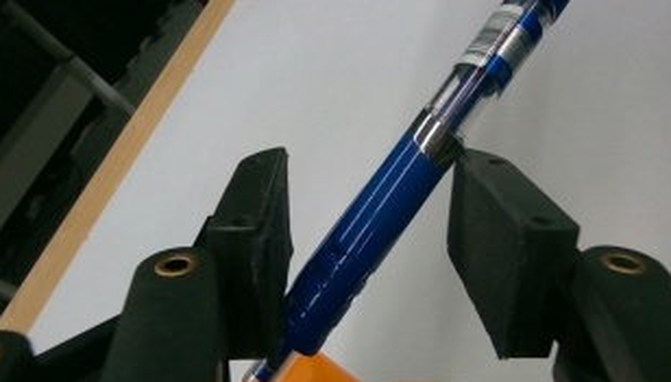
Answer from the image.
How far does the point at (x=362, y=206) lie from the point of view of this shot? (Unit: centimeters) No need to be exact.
Depth: 10 cm.
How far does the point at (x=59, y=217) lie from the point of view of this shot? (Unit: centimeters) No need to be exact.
Depth: 180 cm.
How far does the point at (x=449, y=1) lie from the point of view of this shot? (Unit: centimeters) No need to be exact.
Depth: 36 cm.
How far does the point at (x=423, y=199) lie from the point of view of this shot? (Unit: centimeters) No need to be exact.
Depth: 10 cm.
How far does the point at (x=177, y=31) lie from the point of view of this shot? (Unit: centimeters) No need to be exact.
Depth: 227 cm.
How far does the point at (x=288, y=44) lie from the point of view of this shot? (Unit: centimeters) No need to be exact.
Depth: 43 cm.
